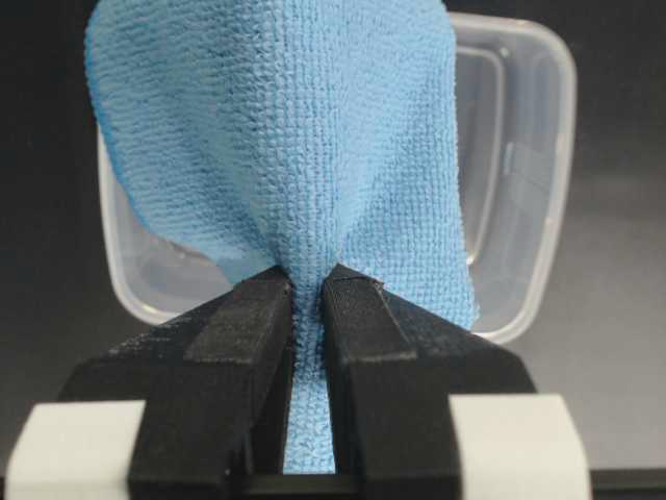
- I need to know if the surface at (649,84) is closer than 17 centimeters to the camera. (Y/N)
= N
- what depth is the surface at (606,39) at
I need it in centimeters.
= 33.8
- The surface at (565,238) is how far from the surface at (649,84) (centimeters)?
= 9.1
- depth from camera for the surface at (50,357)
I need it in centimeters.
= 37.7
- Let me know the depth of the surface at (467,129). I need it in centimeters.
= 35.6
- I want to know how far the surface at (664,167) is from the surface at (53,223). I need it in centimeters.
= 33.1
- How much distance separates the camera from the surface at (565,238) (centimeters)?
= 37.1
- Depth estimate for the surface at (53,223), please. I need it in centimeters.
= 35.6
